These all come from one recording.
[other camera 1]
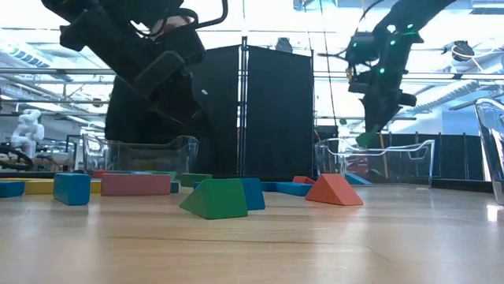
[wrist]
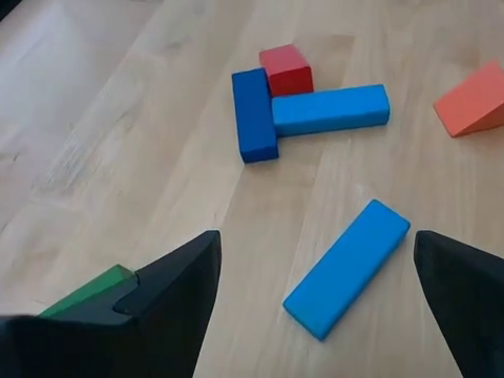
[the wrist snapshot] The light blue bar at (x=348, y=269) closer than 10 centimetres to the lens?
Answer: Nope.
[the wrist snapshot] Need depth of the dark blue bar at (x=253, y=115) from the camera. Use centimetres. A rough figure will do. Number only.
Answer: 23
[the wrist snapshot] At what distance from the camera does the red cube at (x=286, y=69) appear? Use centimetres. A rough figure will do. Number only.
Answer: 23
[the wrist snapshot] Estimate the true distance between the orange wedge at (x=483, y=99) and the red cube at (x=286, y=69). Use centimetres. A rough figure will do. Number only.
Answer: 12
